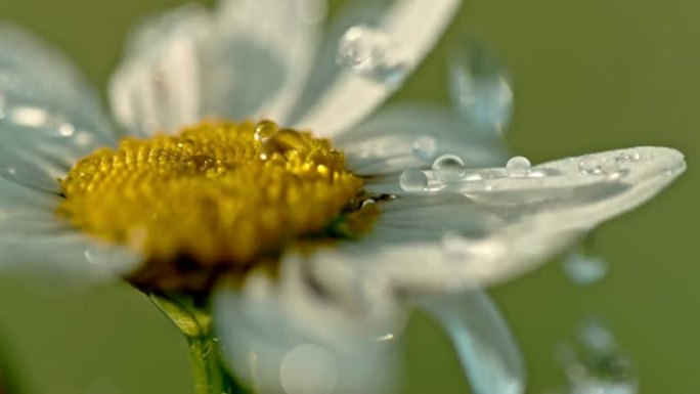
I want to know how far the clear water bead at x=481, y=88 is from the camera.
Roughly 112 millimetres
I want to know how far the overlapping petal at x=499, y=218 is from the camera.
Roughly 93 millimetres
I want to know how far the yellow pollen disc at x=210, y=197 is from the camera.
Roughly 96 millimetres
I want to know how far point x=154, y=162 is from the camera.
Roughly 102 millimetres
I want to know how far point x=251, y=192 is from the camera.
Roughly 97 millimetres
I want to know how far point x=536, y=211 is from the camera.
Roughly 92 millimetres
